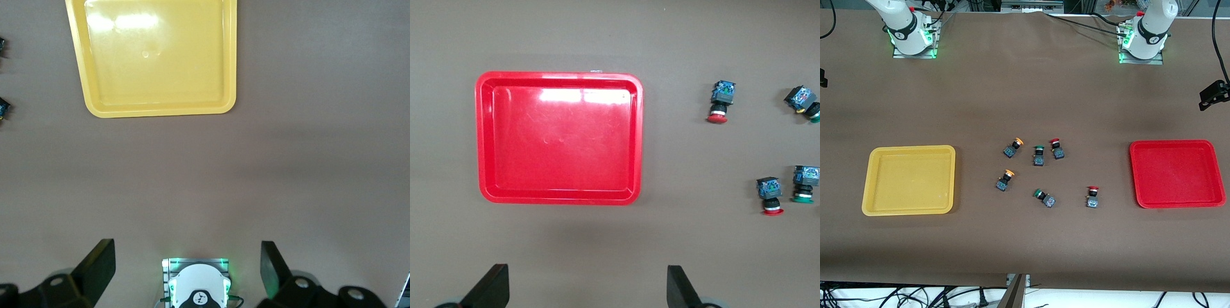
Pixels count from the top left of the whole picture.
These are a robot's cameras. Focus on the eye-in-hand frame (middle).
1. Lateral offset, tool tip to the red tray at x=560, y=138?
8.5cm to the left, approximately.
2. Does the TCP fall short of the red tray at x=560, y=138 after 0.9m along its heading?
Nope.
